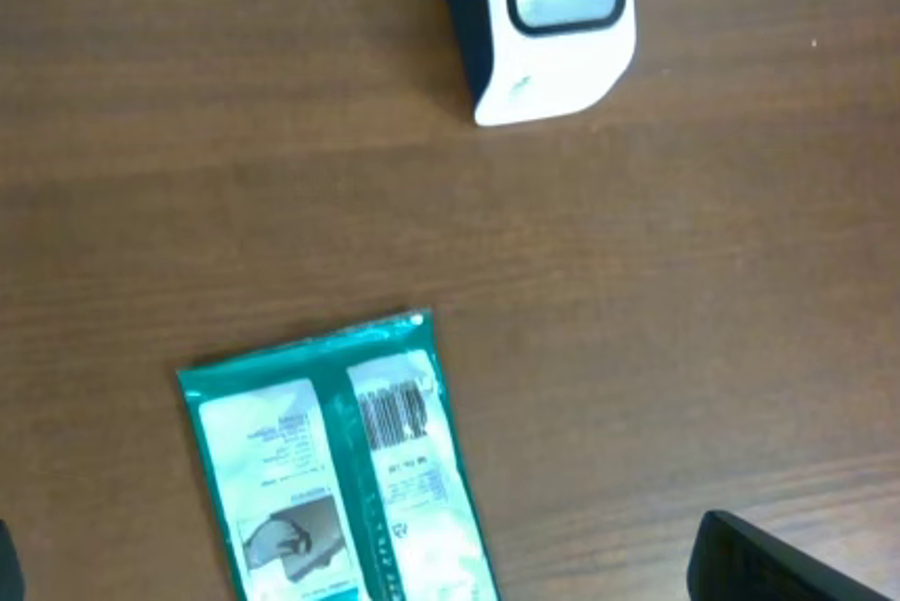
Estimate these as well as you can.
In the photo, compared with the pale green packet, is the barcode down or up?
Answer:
up
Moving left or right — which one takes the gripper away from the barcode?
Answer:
left
